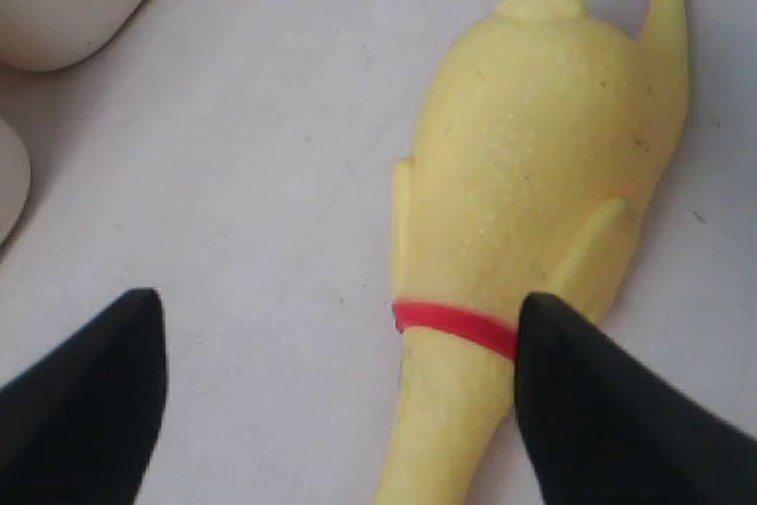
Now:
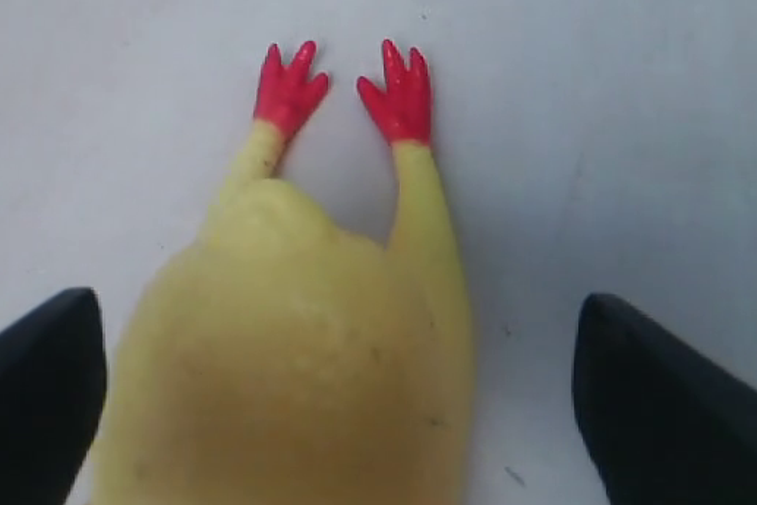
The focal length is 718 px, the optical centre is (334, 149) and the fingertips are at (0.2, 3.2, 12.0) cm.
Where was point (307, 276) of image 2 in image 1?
[563, 33]
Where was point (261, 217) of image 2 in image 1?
out of view
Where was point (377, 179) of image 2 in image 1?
[632, 2]
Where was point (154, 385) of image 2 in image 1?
[457, 85]
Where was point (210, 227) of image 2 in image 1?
[500, 3]
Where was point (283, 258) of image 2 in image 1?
[548, 21]
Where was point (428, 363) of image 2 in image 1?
[641, 106]
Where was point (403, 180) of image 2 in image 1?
[653, 2]
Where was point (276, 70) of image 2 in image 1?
out of view
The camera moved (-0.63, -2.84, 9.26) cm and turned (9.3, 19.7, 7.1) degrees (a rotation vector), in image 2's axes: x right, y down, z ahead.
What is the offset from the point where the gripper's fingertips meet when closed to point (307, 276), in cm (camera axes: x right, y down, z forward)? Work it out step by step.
Match in image 1: (563, 33)
Lens distortion: small
Corrected for the turn = (563, 33) rotated by (-9.3, -19.7, -7.1) degrees = (300, 143)
Parallax in y = 143 − 276 = -133 px
Pixels from centre = 143 − 149 = -6 px
Depth = (focal length × move down − pixels from centre × move ahead) / parallax = (718 × (-2.84) − (-6) × 9.26) / (-133) = (-2039.12 − (-55.56)) / (-133) = -1983.56 / (-133) = 14.9 cm
Right of the camera = (x − centre x) × depth / focal length = (307 − 334) × 14.9 / 718 = -0.6 cm
Down from the camera = (y − centre y) × depth / focal length = (276 − 149) × 14.9 / 718 = 2.6 cm
From the fingertips = (right, down, depth) − fingertips = (-0.6, 2.6, 14.9) − (0.2, 3.2, 12.0) = (-0.8, -0.6, 2.9) cm
Between the fingers? no
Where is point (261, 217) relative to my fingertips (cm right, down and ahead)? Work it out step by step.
Match in image 1: out of view, so can't triangulate
Depth by eye ≈ 15.5 cm
Right of the camera = (x − centre x) × depth / focal length = (261 − 334) × 15.5 / 718 = -1.6 cm
Down from the camera = (y − centre y) × depth / focal length = (217 − 149) × 15.5 / 718 = 1.5 cm
From the fingertips = (right, down, depth) − fingertips = (-1.6, 1.5, 15.5) − (0.2, 3.2, 12.0) = (-1.8, -1.7, 3.5) cm
Between the fingers? no
